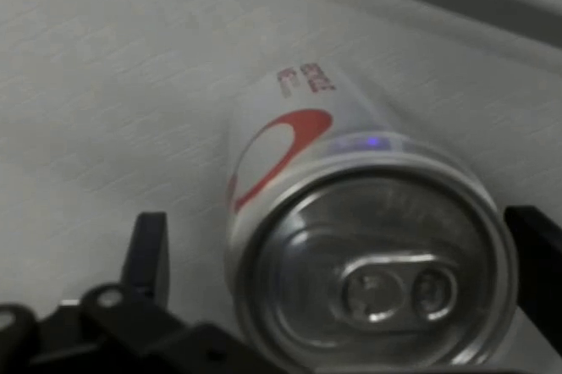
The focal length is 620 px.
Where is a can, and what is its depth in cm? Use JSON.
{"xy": [371, 262], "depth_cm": 11.5}
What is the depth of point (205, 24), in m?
0.205
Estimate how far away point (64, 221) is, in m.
0.229
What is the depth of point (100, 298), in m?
0.113
